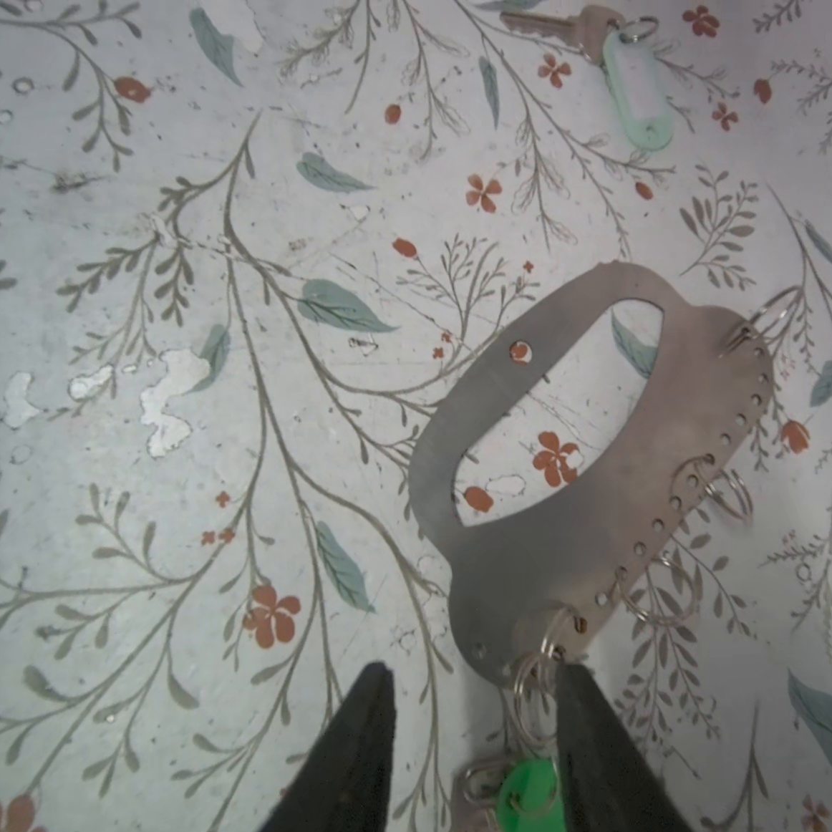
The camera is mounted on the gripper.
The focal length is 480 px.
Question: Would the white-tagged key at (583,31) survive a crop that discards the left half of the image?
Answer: yes

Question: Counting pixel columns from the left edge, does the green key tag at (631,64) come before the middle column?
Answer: no

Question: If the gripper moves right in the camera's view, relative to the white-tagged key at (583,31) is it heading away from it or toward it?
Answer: toward it

